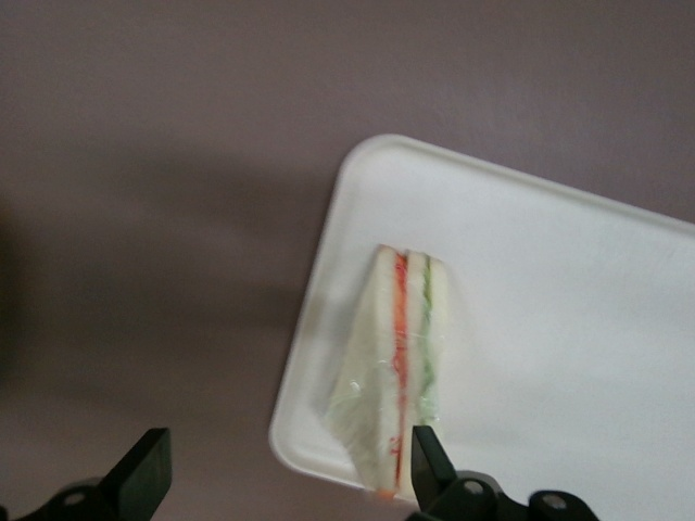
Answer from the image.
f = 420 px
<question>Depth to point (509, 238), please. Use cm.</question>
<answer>The camera is 29.1cm from point (509, 238).</answer>
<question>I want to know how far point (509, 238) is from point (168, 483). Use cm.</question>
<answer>Estimated: 24.6cm.</answer>
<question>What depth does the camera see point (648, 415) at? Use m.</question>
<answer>It's 0.316m away.</answer>
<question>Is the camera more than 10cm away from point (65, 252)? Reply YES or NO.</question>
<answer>YES.</answer>
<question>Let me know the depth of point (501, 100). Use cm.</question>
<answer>The camera is 27.2cm from point (501, 100).</answer>
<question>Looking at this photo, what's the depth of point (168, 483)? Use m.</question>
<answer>Point (168, 483) sits about 0.141m away.</answer>
